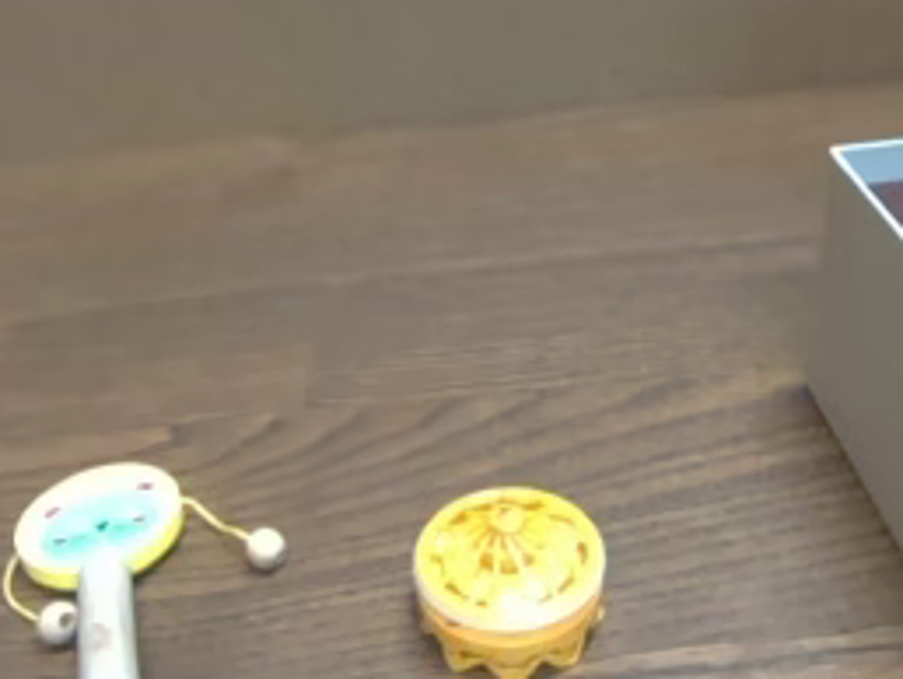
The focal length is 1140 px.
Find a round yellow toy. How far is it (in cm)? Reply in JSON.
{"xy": [509, 561], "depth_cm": 30.4}
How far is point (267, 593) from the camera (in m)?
0.330
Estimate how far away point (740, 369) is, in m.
0.408
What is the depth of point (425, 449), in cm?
38.1
